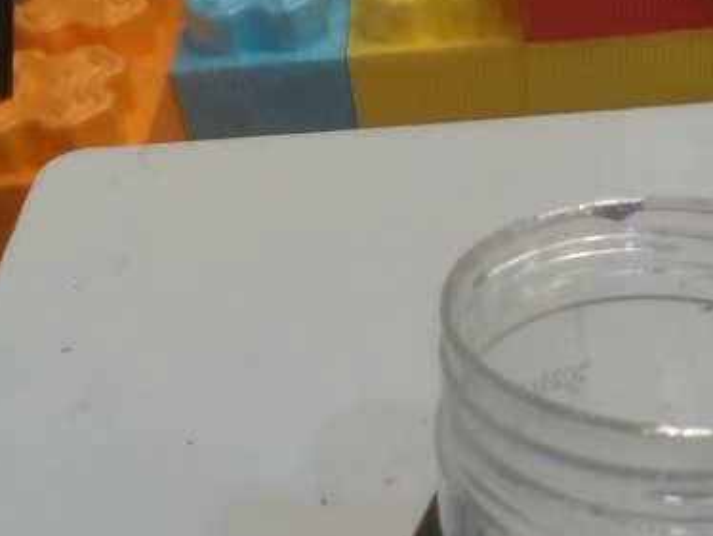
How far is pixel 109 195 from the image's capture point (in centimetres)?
67.9

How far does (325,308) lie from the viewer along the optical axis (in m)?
0.588

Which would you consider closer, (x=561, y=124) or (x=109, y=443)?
(x=109, y=443)

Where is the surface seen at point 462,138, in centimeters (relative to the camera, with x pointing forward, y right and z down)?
(68.5, 6.3, -7.7)

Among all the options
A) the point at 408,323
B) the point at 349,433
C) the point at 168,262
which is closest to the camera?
the point at 349,433

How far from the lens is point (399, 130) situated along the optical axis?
0.699m

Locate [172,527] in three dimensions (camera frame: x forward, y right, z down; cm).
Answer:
(49.2, -7.8, 11.0)

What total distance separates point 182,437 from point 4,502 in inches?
3.14

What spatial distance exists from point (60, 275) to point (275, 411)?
0.163 m

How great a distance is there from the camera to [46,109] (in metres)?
0.858

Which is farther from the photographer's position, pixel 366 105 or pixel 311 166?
pixel 366 105

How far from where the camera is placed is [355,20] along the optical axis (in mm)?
980

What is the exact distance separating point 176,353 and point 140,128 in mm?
360

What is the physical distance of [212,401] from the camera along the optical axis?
0.546 metres

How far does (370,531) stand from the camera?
47.9cm

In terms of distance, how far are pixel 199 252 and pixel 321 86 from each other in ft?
1.179

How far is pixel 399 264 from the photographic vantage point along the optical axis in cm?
60.7
